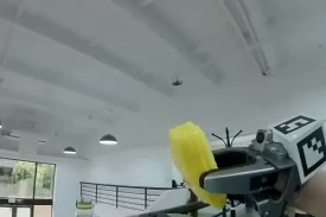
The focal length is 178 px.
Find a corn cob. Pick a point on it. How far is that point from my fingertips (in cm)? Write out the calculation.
Where the fingertips would meet: pixel (161, 208), depth ~ 11.0 cm
Corn cob: pixel (190, 160), depth ~ 21.2 cm
Forward = object depth - fingertip depth = 21.2 - 11.0 = 10.2 cm
Right of the fingertips ~ 4.1 cm
Down from the fingertips ~ -1.1 cm
Straight-line distance = sqrt(forward**2 + right**2 + down**2) = sqrt(10.2**2 + 4.1**2 + (-1.1)**2) = 11.0 cm
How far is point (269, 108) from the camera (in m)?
3.665
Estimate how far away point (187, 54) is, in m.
3.415
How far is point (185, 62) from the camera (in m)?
3.792
